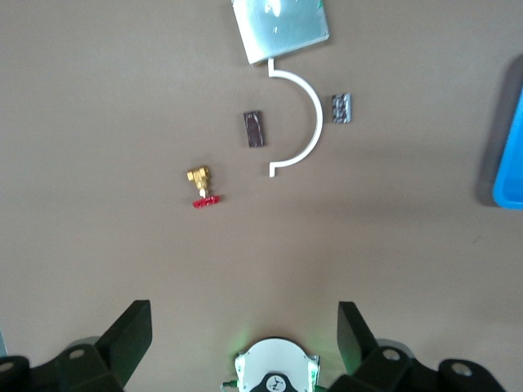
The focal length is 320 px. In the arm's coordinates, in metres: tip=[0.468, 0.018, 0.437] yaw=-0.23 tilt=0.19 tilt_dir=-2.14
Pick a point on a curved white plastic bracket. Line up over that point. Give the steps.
Curved white plastic bracket: at (291, 77)
Spot straight below the gripper: (273, 170)
Gap right in the image ≈ 0.033 m
Gap up in the image ≈ 0.159 m
Image right, in the arm's axes = (cos(yaw), sin(yaw)) = (cos(-0.23), sin(-0.23)) = (0.974, -0.228)
Image up, in the arm's axes = (-sin(yaw), cos(yaw)) = (0.228, 0.974)
Move = gap right * image right + gap up * image up = 0.033 * (0.974, -0.228) + 0.159 * (0.228, 0.974) = (0.068, 0.147) m
New position = tip + move = (0.468, 0.018) + (0.068, 0.147) = (0.536, 0.165) m
Length of the move = sqrt(0.068^2 + 0.147^2) = 0.162 m
Lined up before moving (within 0.02 m)? 0.162 >= 0.02, so no
